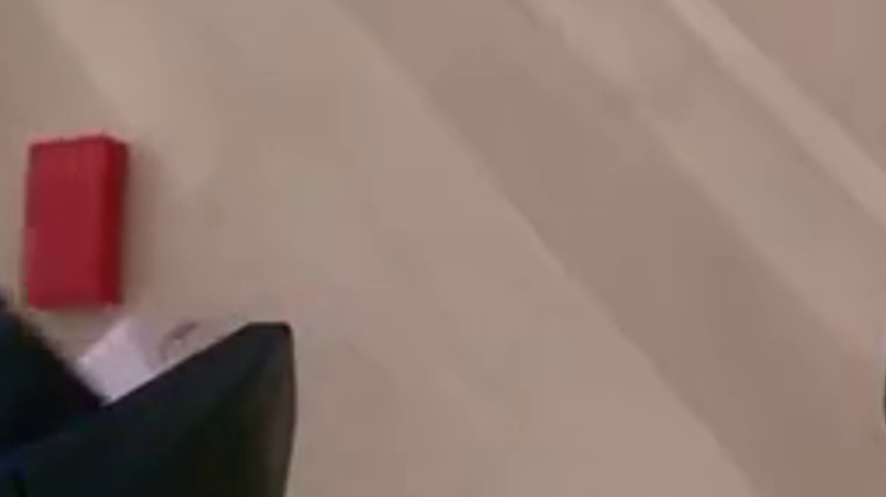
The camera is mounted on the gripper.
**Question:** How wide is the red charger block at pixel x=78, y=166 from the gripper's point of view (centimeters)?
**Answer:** 3.7 cm

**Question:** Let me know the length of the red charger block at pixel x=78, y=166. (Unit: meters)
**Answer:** 0.062 m

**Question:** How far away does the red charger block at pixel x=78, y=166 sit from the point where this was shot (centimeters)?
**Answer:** 41.8 cm

